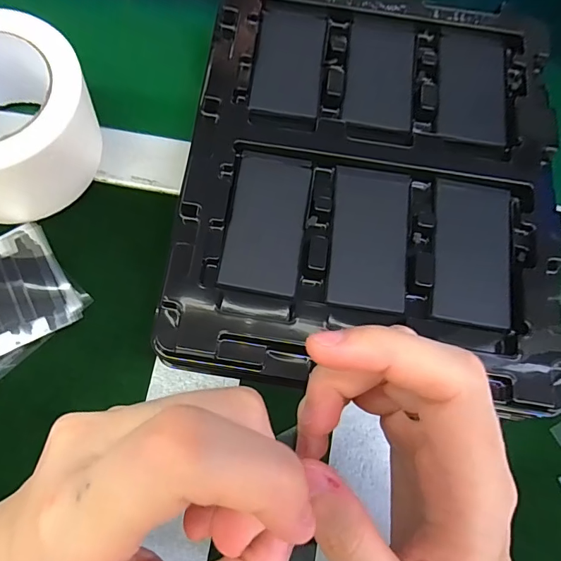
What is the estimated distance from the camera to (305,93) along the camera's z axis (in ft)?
1.009

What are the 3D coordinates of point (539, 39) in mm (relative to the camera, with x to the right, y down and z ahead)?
(169, -156, 348)

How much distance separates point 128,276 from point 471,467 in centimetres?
21.9

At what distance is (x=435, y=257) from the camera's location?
26.6 centimetres

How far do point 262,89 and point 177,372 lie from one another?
191 millimetres

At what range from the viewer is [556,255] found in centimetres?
27.3

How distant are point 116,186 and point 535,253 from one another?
0.260 metres

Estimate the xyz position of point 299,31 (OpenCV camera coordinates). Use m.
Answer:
(0.008, -0.165, 0.327)

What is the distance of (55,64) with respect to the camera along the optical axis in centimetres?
25.4

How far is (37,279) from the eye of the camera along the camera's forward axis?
24.9cm

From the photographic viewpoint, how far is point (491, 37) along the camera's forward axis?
1.147 ft

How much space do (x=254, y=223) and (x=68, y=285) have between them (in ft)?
0.395

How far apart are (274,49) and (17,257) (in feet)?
0.713

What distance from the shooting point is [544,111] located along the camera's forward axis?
1.063ft

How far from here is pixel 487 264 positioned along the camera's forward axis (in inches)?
10.59

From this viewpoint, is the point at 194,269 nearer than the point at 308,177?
Yes

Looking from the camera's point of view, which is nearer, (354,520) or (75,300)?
(354,520)

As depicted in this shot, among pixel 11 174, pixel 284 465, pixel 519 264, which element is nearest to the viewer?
pixel 284 465

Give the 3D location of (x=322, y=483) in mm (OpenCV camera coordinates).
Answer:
(13, 64, 128)

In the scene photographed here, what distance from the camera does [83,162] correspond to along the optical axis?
27.9 centimetres

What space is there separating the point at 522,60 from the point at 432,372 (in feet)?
1.006

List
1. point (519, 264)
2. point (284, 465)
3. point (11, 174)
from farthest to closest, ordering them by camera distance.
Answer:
point (519, 264) > point (11, 174) > point (284, 465)

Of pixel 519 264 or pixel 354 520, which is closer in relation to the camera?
pixel 354 520
